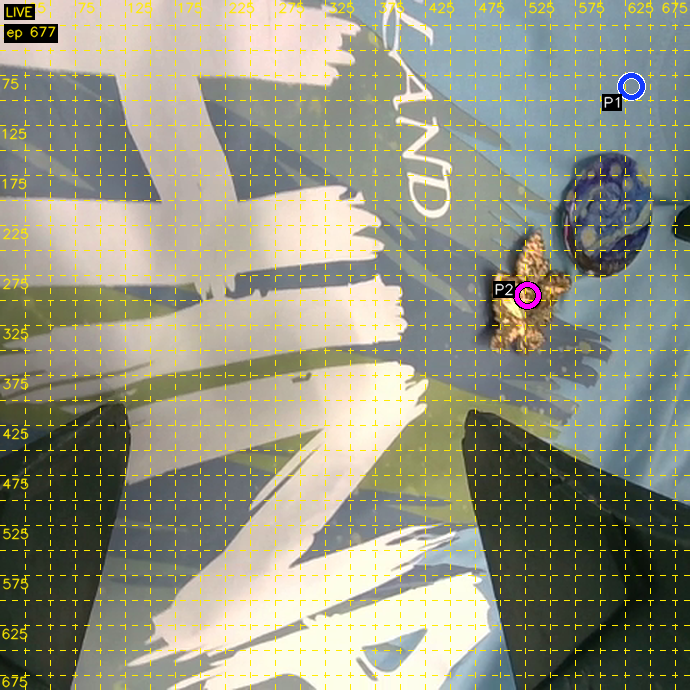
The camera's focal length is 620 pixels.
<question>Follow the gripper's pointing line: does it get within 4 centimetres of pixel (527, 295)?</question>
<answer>nope</answer>
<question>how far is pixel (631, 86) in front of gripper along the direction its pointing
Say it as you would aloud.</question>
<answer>thirteen centimetres</answer>
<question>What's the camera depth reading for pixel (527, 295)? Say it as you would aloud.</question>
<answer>twenty-two centimetres</answer>
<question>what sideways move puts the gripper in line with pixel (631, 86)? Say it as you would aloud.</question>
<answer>twelve centimetres to the right</answer>
